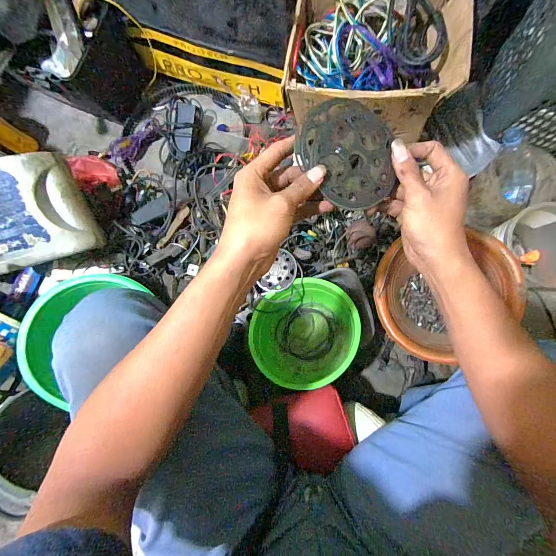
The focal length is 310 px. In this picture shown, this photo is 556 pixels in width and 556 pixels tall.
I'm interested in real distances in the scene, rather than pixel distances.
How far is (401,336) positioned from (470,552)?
336 mm

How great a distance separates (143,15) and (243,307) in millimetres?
643

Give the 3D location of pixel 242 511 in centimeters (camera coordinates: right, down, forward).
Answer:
(-4.6, 30.9, 40.2)

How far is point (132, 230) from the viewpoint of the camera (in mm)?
723

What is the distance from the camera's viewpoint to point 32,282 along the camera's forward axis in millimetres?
745

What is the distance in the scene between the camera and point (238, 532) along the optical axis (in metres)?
0.388

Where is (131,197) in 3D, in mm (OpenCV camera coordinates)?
(-347, -191, 761)

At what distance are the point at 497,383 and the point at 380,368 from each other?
1.493ft

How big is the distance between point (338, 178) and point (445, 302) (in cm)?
17.1

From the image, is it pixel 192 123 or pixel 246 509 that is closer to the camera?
pixel 246 509

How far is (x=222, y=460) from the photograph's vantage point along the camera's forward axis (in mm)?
436

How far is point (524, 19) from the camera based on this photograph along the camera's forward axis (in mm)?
600

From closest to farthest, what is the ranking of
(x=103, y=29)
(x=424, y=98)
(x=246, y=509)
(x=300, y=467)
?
1. (x=246, y=509)
2. (x=300, y=467)
3. (x=424, y=98)
4. (x=103, y=29)

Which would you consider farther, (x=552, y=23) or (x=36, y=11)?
(x=36, y=11)

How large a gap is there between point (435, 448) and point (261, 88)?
82.4cm

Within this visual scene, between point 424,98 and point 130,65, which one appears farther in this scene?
point 130,65

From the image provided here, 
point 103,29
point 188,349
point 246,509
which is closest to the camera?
point 188,349

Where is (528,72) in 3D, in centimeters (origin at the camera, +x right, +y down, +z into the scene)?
(49.4, -40.3, 59.5)

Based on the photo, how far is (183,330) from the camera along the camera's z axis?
0.915 feet

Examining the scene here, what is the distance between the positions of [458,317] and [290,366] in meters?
0.405

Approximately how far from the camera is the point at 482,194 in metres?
0.691

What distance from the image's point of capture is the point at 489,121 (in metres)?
0.720

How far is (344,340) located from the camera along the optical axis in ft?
2.183
